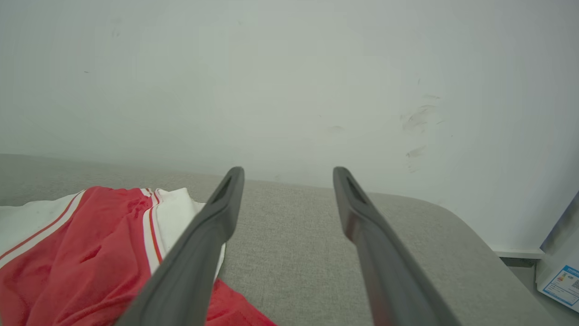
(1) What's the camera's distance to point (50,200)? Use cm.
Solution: About 31.1 centimeters.
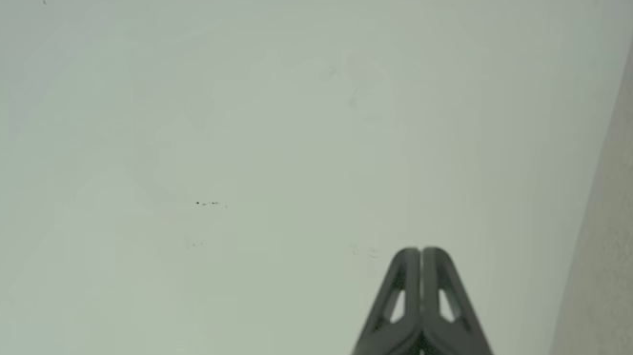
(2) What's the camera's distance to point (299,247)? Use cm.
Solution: About 76.8 centimeters.
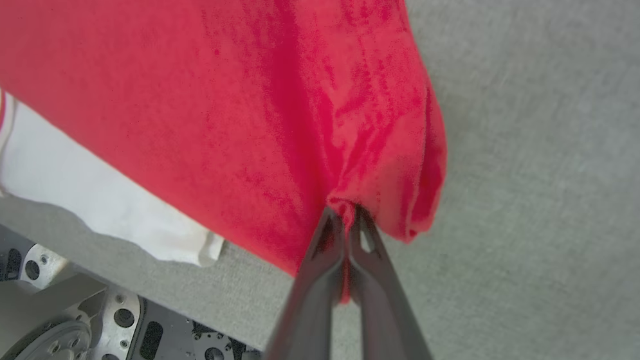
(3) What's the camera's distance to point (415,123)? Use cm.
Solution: About 12.2 centimeters.
